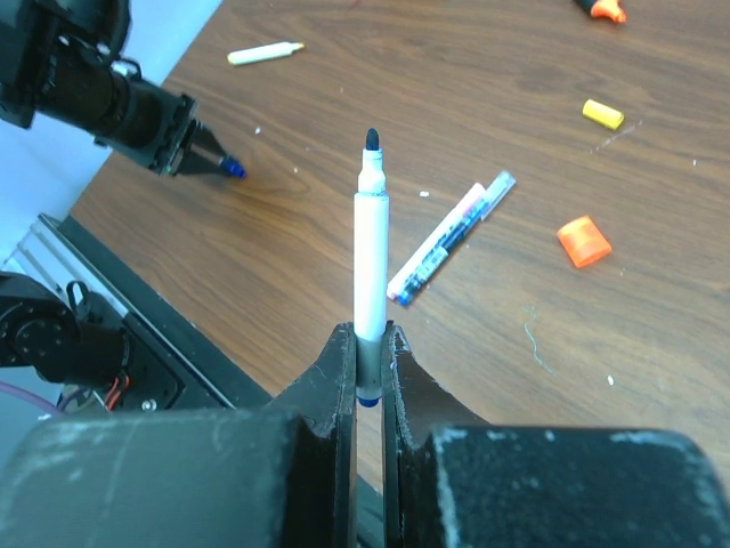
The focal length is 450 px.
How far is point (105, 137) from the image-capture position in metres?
0.390

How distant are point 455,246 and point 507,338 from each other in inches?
3.49

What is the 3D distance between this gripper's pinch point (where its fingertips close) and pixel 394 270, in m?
0.247

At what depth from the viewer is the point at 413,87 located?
45.2 centimetres

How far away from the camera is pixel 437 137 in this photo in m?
0.422

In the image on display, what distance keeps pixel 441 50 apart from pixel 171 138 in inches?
11.03

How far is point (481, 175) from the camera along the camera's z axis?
0.392m

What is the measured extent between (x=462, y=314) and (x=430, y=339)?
33 millimetres

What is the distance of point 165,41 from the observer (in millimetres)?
634

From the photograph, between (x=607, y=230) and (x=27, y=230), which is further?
(x=27, y=230)

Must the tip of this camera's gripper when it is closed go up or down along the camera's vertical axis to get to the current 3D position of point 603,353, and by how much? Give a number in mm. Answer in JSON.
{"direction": "down", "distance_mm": 33}

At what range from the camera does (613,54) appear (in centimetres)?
38.2

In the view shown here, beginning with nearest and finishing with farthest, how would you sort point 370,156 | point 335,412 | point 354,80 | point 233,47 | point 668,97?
1. point 335,412
2. point 370,156
3. point 668,97
4. point 354,80
5. point 233,47

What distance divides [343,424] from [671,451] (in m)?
0.050

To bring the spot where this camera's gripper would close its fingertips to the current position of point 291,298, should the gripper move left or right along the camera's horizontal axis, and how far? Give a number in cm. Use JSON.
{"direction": "left", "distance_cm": 7.7}

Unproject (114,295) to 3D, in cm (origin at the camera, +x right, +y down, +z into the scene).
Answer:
(-30.2, 1.6, 51.8)

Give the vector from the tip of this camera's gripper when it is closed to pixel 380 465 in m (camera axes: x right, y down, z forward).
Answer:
(0.006, 0.124, 0.197)

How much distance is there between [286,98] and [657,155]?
382 millimetres

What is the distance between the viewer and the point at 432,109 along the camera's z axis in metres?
0.435

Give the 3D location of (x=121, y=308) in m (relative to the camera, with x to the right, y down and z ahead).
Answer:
(-0.286, 0.031, 0.505)

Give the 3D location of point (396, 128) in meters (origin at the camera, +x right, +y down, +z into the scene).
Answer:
(0.022, -0.151, 0.444)

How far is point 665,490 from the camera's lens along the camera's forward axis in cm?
3.1

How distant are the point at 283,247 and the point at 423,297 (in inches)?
6.24

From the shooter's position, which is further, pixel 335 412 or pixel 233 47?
pixel 233 47

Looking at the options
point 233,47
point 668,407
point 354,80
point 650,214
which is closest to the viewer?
point 668,407

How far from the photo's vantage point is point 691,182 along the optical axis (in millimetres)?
326

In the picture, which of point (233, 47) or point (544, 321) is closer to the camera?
point (544, 321)
